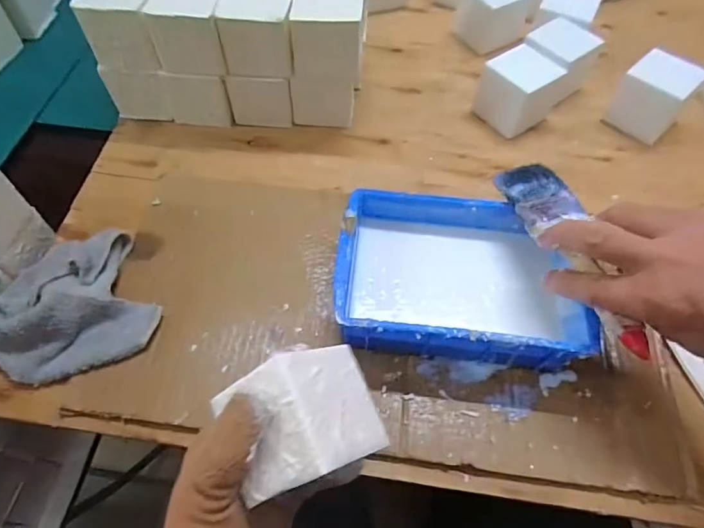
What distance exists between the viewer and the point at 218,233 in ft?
1.574

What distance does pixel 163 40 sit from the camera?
18.62 inches

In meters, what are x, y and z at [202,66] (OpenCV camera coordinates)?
(-0.159, -0.209, 0.499)

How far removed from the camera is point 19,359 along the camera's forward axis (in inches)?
15.54

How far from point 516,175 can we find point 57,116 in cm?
57.5

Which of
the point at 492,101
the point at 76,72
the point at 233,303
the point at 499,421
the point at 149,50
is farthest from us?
the point at 76,72

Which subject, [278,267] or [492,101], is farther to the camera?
[492,101]

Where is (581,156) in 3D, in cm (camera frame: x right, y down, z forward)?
(26.2, -12.3, 55.4)

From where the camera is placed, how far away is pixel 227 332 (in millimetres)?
420

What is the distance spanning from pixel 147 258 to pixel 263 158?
0.170 meters

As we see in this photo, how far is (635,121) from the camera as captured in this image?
559mm

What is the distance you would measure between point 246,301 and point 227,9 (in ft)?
0.920

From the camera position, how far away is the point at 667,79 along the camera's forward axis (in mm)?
526

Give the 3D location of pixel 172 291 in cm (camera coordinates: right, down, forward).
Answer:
(-16.8, 2.6, 43.8)

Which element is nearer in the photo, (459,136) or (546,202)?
(546,202)

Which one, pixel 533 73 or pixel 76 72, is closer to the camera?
pixel 533 73

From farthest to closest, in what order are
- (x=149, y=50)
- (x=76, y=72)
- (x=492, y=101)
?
1. (x=76, y=72)
2. (x=492, y=101)
3. (x=149, y=50)

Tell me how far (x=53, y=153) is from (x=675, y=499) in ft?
2.399

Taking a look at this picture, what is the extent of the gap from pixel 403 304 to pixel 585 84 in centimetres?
41.2

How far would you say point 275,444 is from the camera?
260 mm

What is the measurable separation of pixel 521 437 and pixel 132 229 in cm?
40.8

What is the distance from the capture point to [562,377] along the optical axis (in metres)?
0.407

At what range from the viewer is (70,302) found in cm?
38.9
